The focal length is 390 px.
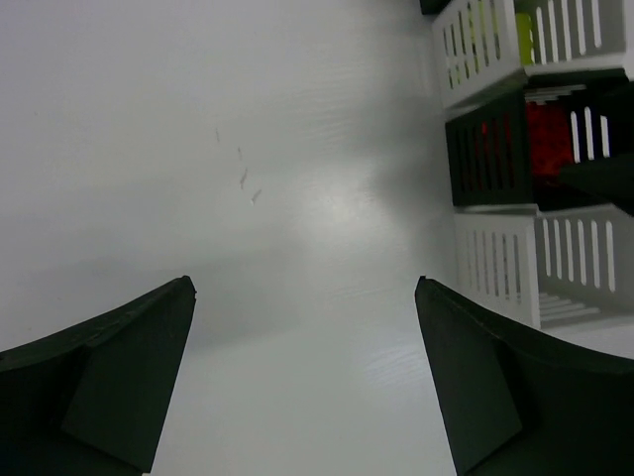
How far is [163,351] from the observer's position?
0.121 m

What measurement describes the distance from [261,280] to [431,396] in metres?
0.190

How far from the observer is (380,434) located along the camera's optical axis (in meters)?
0.351

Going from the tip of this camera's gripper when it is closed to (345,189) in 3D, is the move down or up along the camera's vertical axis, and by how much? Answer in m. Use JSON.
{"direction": "up", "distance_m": 0.060}

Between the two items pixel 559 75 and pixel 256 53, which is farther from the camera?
pixel 256 53

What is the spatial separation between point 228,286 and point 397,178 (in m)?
0.170

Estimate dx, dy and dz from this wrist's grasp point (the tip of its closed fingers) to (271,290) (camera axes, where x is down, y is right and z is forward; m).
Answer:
(0.025, -0.034, 0.178)

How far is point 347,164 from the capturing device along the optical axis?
1.081ft

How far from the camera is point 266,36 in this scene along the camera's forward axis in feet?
1.026

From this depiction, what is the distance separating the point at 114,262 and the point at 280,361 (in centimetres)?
15.8

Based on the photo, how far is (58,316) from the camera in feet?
0.997

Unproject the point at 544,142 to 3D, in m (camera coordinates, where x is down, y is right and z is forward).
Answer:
(-0.070, 0.164, 0.282)

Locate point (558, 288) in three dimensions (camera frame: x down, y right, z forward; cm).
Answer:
(4.2, 20.3, 32.8)

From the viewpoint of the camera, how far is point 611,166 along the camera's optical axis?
0.193m

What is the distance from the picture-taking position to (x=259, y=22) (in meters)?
0.311

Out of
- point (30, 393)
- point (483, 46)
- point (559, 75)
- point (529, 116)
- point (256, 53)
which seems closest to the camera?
point (30, 393)

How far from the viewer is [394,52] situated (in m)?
0.329

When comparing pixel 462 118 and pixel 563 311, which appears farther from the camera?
pixel 462 118

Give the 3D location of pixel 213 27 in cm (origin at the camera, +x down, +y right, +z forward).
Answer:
(-16.8, -8.5, 30.6)

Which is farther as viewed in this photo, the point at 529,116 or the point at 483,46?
the point at 529,116

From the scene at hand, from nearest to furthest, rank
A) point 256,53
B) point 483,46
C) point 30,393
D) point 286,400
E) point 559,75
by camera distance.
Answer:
point 30,393, point 559,75, point 483,46, point 256,53, point 286,400

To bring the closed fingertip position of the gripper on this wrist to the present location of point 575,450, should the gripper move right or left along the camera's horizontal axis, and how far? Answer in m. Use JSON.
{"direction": "right", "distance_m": 0.048}

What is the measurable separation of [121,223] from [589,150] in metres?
0.359

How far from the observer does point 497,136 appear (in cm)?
26.5

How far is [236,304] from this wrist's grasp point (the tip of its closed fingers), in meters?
0.190

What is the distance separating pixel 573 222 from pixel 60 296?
1.342 ft
